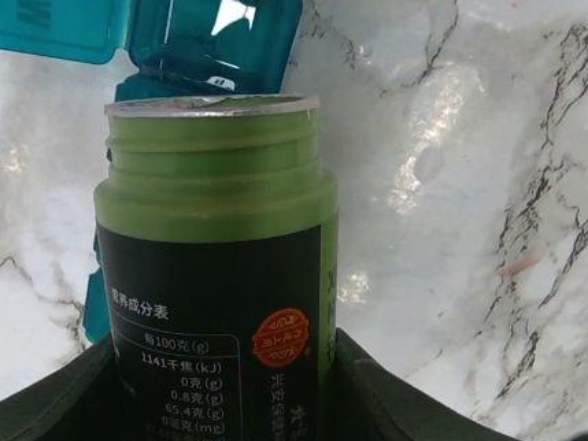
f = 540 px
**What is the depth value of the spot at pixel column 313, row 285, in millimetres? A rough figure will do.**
Looks like 101 mm.

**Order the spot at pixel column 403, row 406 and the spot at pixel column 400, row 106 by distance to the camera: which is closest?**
The spot at pixel column 403, row 406 is closer to the camera.

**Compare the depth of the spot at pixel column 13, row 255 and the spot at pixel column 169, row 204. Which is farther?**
Looks like the spot at pixel column 13, row 255.

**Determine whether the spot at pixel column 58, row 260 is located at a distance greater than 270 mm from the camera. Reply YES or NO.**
NO

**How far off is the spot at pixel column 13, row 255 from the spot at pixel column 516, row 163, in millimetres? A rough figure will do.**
~166 mm

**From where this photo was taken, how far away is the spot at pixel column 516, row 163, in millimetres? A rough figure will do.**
163 mm.

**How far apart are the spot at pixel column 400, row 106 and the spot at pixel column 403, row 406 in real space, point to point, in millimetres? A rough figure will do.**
95 mm or so.

